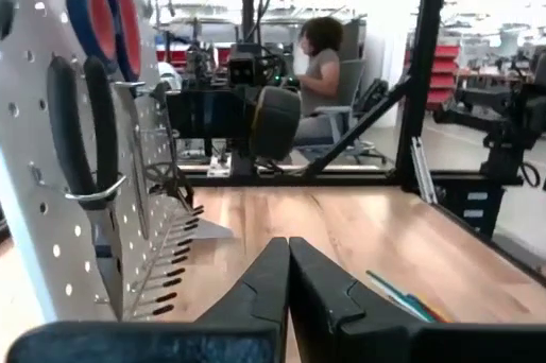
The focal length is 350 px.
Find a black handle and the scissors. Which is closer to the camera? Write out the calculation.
Black handle: at (62, 89), depth ≈ 15.0 cm
Scissors: at (92, 192), depth ≈ 17.4 cm
Comparison: 15.0 < 17.4
Answer: black handle
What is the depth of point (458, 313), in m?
0.375
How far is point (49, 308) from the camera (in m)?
0.184
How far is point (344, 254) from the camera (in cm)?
49.6
